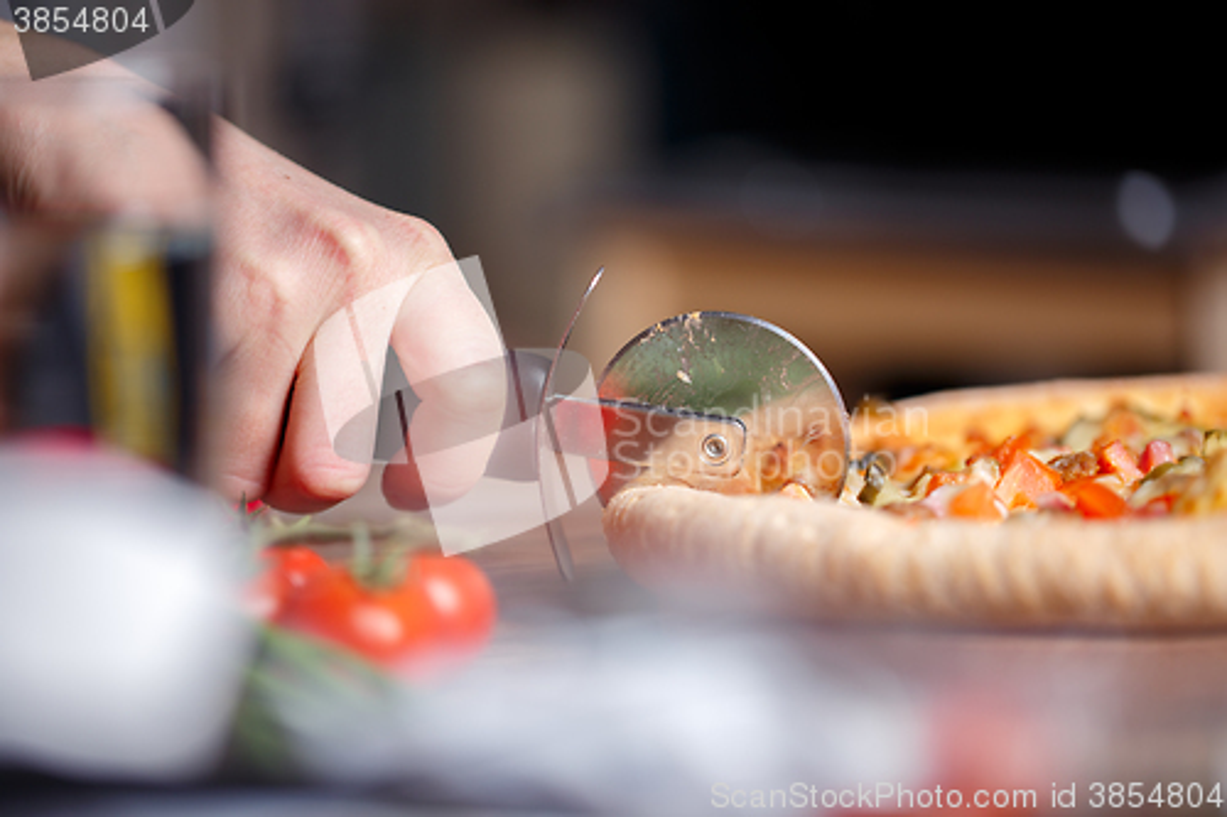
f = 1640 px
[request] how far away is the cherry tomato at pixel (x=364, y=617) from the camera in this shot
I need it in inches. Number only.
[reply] 14.4
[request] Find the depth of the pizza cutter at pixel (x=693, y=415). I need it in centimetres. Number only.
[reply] 44.6
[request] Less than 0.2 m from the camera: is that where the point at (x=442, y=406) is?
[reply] No.
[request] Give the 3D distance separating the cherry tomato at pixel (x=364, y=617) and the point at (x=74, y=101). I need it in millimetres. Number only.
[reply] 133
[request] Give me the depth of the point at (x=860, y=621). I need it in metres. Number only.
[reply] 0.374
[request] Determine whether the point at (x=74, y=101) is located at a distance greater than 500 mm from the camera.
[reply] No.
